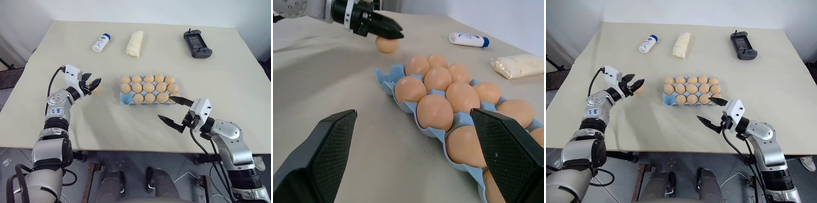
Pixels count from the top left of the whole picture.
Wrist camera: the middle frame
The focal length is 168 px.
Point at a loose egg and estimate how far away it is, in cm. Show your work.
Location: (386, 43)
Edges: (375, 43), (398, 47)
Span in pixels = sqrt((398 - 375)^2 + (47 - 43)^2) = 23 px
Real span ≈ 4.9 cm
Depth = focal length * real span / span in pixels = 168 * 4.9 / 23 = 35.8 cm
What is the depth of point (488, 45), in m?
0.58
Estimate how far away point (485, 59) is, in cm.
46.2
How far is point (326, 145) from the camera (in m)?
0.07
